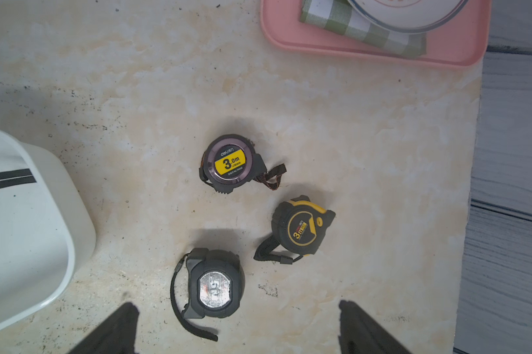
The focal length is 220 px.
<question>can u tell if the round dark tape measure at column 300, row 221 is left or right of gripper</question>
<answer>right</answer>
<question>How far must the jaws travel forward to reach the level of the round dark tape measure at column 300, row 221 in millimeters? Just the number.</question>
<answer>149</answer>
